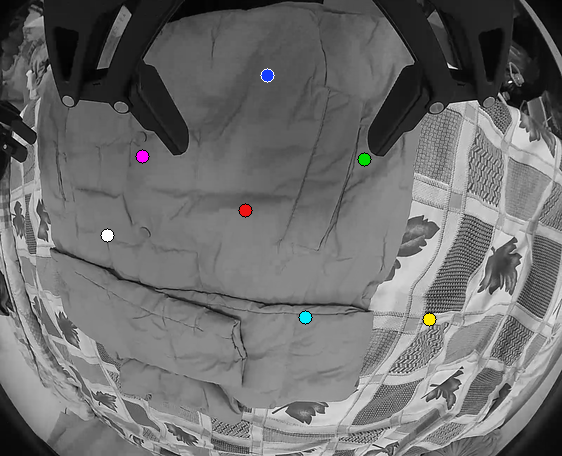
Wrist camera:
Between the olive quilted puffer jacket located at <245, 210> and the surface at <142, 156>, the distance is 4.9in.
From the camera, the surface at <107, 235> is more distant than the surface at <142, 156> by 1.3in.
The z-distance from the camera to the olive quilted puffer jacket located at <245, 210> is 7.6in.
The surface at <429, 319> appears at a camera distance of 8.4in.
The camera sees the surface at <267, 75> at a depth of 6.3in.
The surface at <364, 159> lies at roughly 7.1in from the camera.
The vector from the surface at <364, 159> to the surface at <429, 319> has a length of 9.0in.
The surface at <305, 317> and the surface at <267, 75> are 9.2in apart.
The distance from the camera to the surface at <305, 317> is 8.0in.
